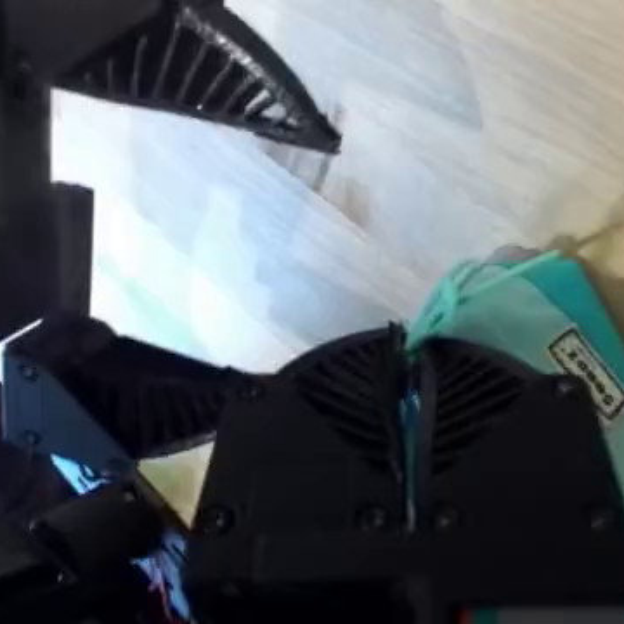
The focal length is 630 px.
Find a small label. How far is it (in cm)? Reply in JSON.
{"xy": [572, 352], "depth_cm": 22.5}
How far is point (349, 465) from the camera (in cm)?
12.6
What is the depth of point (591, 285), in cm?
25.7
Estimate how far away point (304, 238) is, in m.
0.34
